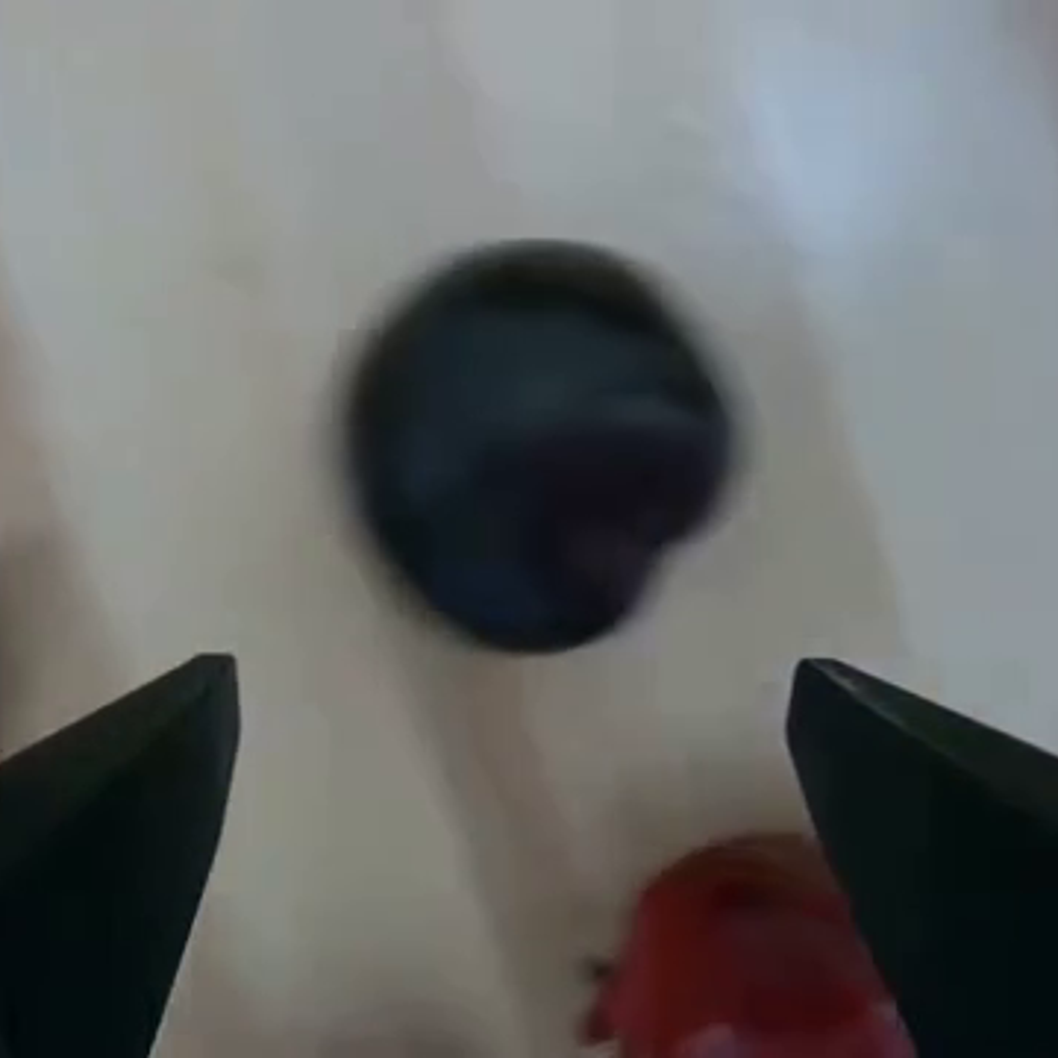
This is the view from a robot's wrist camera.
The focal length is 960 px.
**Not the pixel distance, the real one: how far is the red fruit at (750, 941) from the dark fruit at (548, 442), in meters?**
Estimated: 0.078 m.

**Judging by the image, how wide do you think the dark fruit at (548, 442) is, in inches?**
Approximately 2.1 in.

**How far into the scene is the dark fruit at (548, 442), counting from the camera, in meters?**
0.123 m, roughly.

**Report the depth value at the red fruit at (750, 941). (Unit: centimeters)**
About 13.7 cm from the camera.

